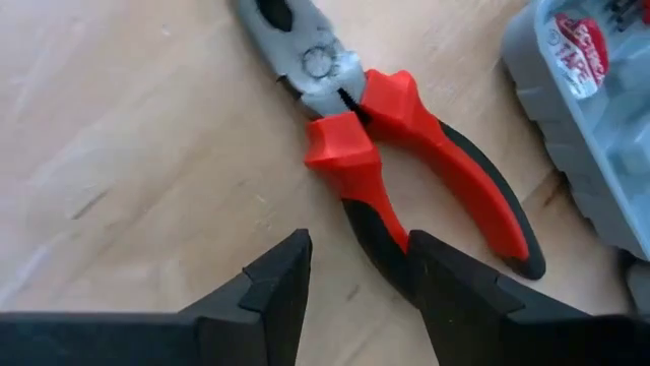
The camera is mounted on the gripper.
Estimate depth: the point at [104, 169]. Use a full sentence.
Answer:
Judging by eye, the point at [104, 169] is 3.8 inches from the camera.
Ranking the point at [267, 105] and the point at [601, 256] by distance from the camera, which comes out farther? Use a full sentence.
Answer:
Ranking the point at [267, 105] and the point at [601, 256] by depth, the farther comes out as the point at [601, 256].
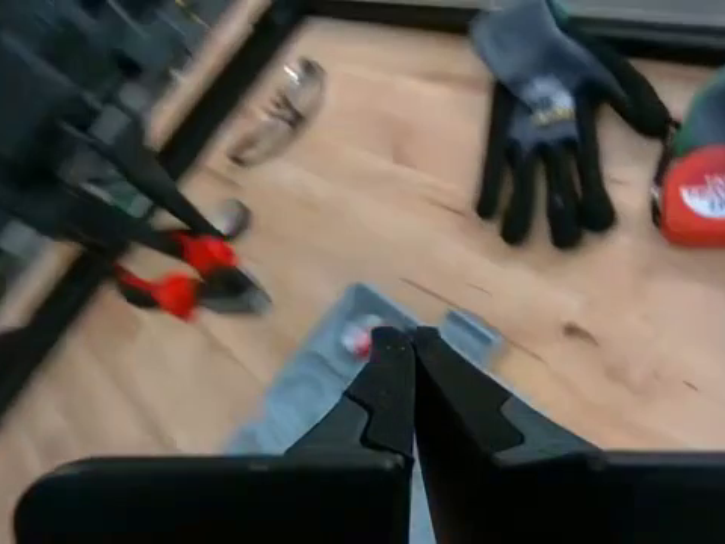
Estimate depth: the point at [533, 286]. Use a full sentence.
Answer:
Judging by eye, the point at [533, 286] is 12.6 inches from the camera.
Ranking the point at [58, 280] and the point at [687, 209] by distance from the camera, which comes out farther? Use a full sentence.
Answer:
Ranking the point at [58, 280] and the point at [687, 209] by depth, the farther comes out as the point at [58, 280].
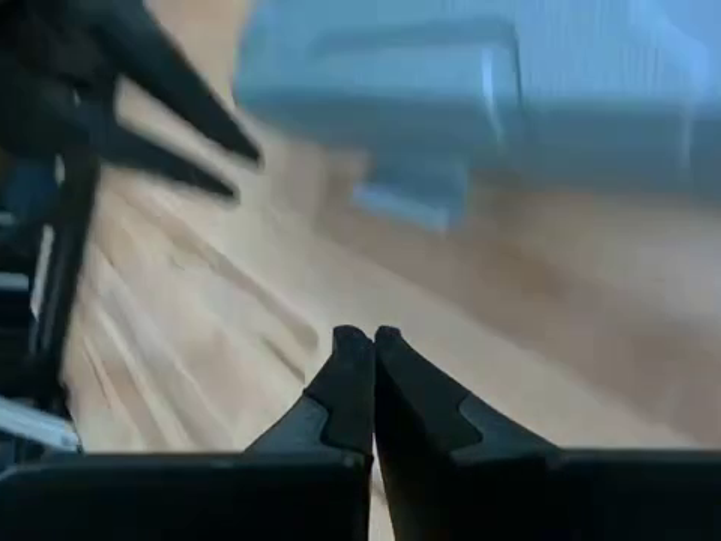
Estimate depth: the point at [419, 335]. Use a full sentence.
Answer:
Judging by eye, the point at [419, 335] is 7.7 inches from the camera.
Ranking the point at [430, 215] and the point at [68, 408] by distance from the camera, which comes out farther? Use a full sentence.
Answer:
Ranking the point at [430, 215] and the point at [68, 408] by depth, the farther comes out as the point at [68, 408].
